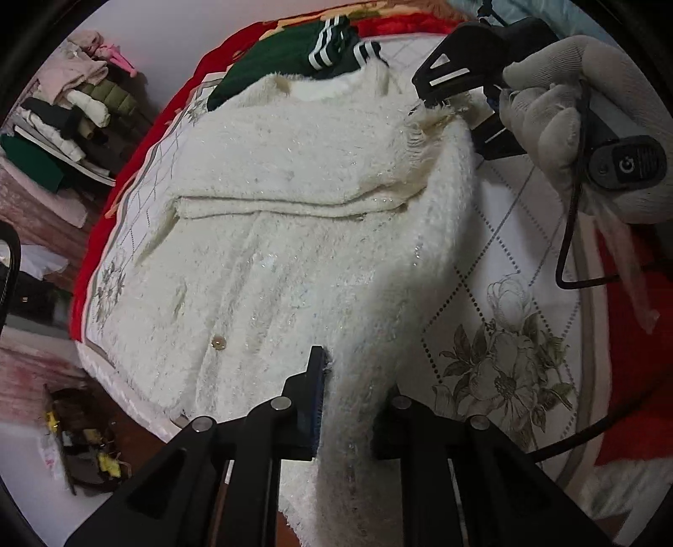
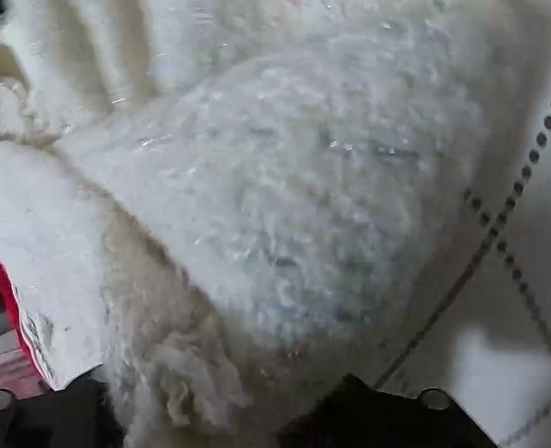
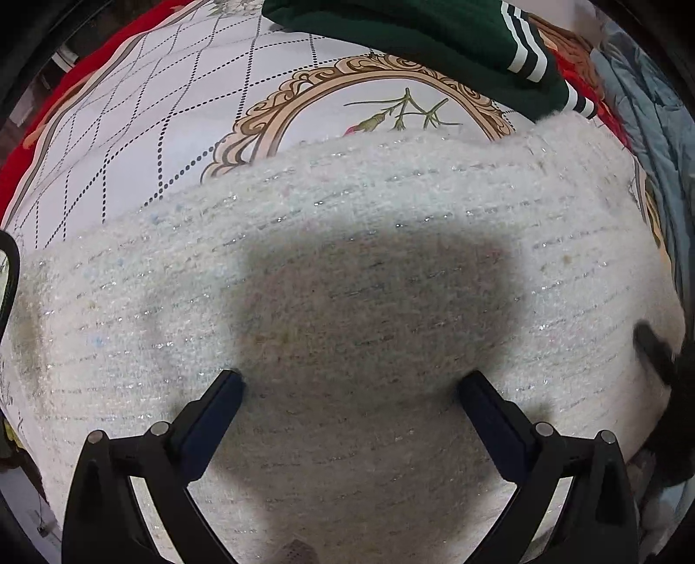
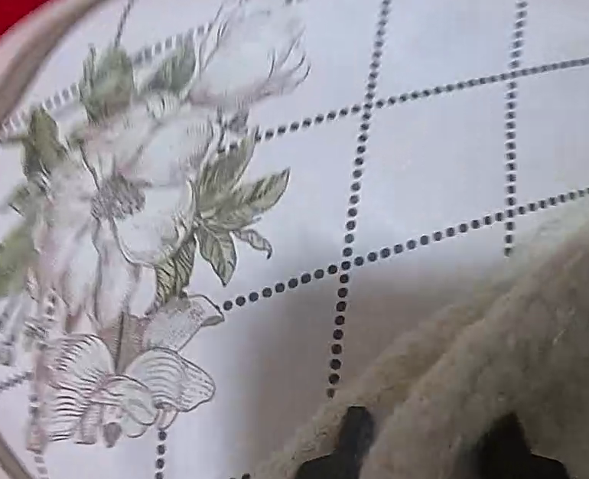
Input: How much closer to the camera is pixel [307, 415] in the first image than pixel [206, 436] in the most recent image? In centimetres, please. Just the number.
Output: 7.0
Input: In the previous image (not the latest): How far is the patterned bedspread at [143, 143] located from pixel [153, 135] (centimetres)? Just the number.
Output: 1.0
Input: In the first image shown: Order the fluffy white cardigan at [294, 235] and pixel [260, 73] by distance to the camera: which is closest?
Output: fluffy white cardigan at [294, 235]
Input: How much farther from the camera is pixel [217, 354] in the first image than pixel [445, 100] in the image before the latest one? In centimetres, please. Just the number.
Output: 4.8
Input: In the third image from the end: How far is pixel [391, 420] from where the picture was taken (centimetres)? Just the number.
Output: 6.8
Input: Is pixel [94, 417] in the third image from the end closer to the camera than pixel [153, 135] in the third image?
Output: yes
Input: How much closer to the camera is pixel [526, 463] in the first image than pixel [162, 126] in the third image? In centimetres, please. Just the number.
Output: 9.8
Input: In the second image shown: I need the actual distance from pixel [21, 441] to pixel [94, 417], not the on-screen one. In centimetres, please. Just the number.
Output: 1.9
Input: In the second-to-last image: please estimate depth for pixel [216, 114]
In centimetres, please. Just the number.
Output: 14.6
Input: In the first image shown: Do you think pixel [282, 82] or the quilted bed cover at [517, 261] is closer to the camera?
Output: quilted bed cover at [517, 261]
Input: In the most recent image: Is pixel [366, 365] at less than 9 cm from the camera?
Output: no
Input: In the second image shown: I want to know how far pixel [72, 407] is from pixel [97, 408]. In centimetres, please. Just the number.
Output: 0.6
